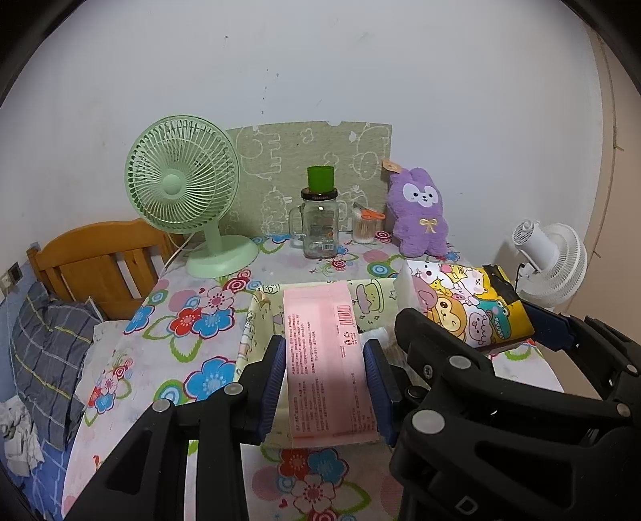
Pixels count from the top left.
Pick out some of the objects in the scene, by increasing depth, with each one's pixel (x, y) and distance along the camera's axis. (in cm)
1. green fan: [182, 173], 31.1 cm
2. glass jar mug: [319, 234], 48.4 cm
3. purple plush toy: [420, 227], 49.6 cm
4. cotton swab container: [366, 221], 54.1 cm

